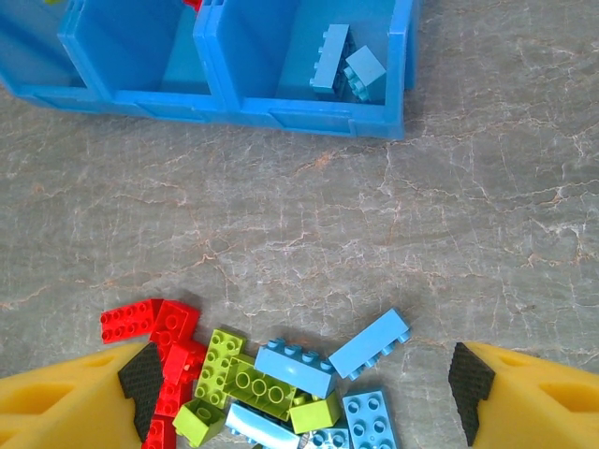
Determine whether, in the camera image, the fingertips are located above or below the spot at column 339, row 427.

above

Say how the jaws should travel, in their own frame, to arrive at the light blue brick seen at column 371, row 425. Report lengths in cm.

right by 5.1, down by 18.7 and forward by 11.1

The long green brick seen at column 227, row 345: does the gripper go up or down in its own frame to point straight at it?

down

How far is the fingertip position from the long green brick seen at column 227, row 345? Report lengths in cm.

26.0

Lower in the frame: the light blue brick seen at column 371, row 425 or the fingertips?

the light blue brick seen at column 371, row 425

